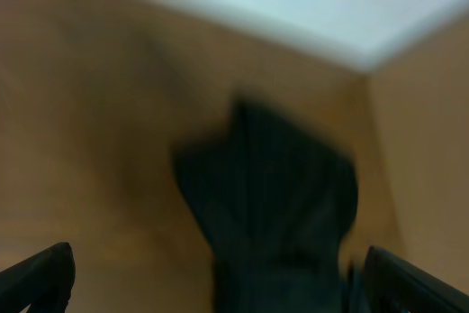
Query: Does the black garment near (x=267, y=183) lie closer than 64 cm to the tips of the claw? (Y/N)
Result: Y
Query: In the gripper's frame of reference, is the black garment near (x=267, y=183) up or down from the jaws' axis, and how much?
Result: down by 11.9 cm
